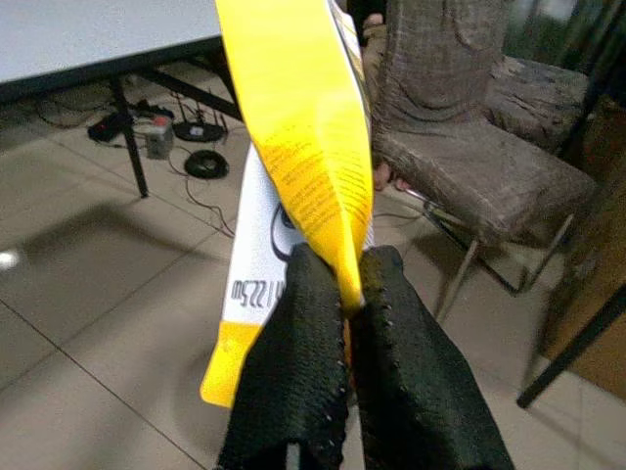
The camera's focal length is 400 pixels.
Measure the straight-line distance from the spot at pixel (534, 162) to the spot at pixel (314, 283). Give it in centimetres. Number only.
106

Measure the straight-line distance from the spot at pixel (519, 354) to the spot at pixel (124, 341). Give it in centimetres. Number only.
101

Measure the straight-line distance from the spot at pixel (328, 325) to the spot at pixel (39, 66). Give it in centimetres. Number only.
45

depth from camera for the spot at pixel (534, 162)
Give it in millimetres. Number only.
967

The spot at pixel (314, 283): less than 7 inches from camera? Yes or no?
yes

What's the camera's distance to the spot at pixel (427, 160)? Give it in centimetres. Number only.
93

